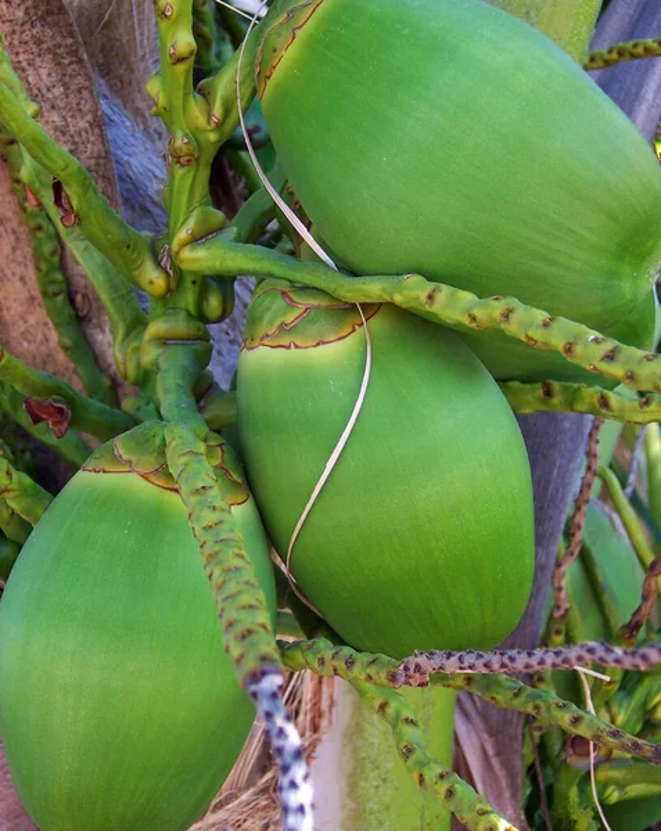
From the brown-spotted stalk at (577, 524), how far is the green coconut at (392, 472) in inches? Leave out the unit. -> 9.9
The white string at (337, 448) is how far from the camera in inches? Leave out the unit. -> 33.1
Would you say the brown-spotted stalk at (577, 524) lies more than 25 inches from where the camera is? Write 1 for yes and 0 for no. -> 1
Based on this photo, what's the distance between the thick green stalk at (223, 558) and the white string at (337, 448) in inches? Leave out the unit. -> 6.2
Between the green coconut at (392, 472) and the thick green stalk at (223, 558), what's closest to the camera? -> thick green stalk
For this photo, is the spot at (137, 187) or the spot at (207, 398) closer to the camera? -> spot at (207, 398)
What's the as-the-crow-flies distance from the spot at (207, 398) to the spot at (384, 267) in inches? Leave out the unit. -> 6.8
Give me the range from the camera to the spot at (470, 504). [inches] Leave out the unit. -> 33.0
